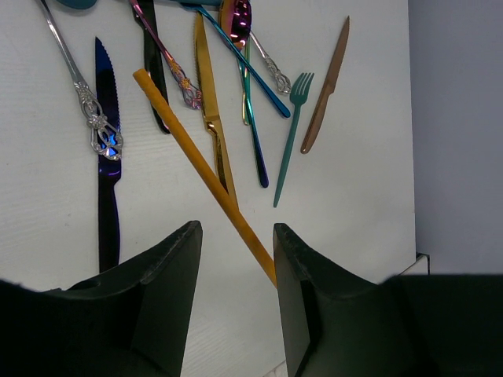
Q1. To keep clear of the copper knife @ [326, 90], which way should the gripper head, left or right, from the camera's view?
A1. left

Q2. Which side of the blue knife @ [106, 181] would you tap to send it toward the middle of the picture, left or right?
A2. left

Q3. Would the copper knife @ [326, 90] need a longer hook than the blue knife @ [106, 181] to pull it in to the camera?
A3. yes

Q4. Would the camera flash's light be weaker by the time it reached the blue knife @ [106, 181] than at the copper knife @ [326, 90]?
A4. no

